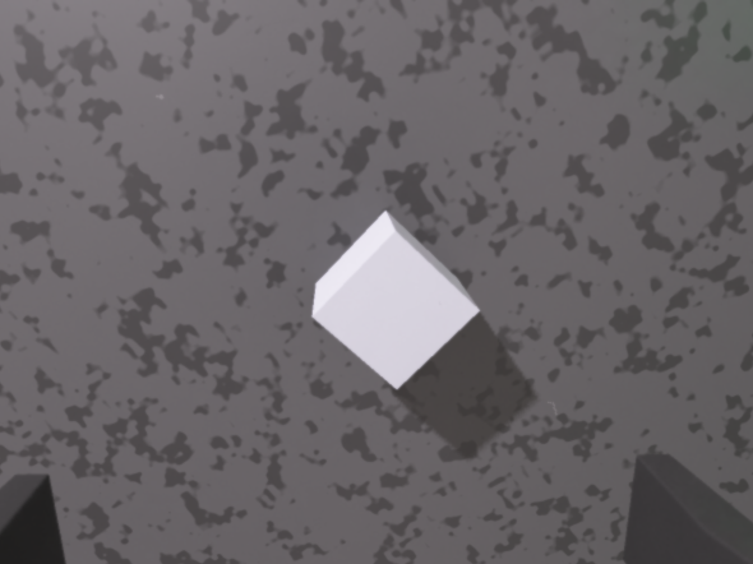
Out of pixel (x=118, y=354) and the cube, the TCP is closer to the cube.
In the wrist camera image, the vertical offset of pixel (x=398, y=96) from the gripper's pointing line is 7.1 cm up.
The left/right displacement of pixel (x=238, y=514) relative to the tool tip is 3.7 cm to the left.
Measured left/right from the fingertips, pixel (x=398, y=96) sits 1.7 cm to the right.
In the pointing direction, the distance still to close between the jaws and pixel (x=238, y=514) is 9.8 cm.
